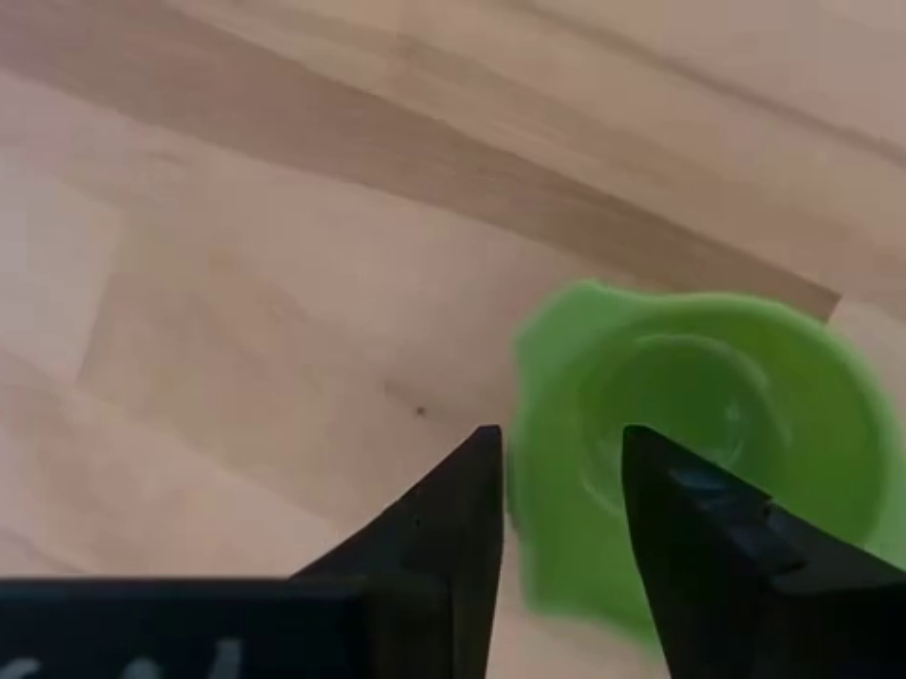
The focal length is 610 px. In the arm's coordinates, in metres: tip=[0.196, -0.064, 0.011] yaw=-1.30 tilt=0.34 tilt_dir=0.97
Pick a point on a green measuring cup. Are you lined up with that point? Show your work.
Green measuring cup: pixel (716, 444)
Where the gripper would land: (585, 420)
Error right in the picture ~ 0.027 m
Error up in the picture ~ -0.004 m
Picture right, in the arm's axes = (cos(yaw), sin(yaw)) = (cos(-1.30), sin(-1.30)) = (0.267, -0.964)
Picture up, in the arm's axes = (-sin(yaw), cos(yaw)) = (0.964, 0.267)
Move = error right * picture right + error up * picture up = 0.027 * (0.267, -0.964) + (-0.004) * (0.964, 0.267) = (0.003, -0.027) m
Goal = tip + move = (0.196, -0.064) + (0.003, -0.027) = (0.199, -0.091) m
Length of the move = sqrt(0.003**2 + (-0.027)**2) = 0.027 m
Lined up (within 0.02 m)? 0.027 >= 0.02, so no
